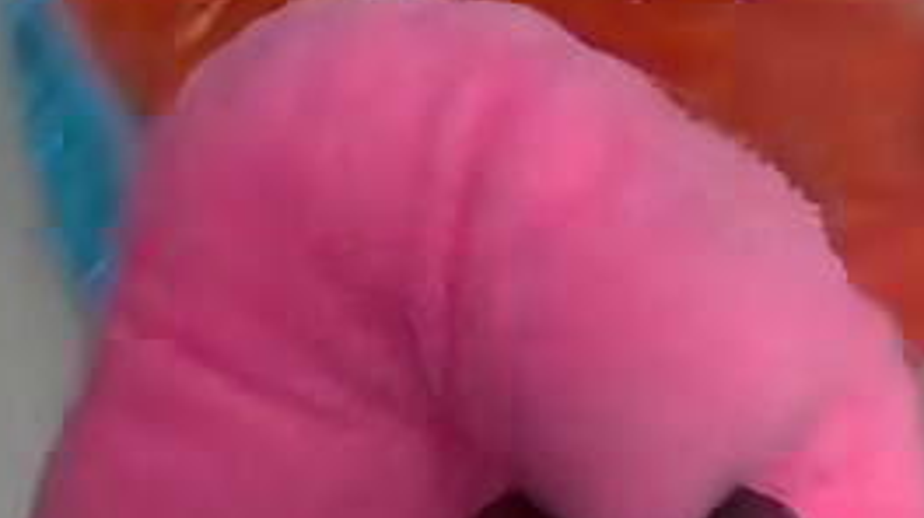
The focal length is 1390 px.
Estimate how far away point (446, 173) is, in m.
0.090
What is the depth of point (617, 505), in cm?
7.9
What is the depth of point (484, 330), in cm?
8.7
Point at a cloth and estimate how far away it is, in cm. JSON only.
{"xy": [446, 271], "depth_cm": 8.9}
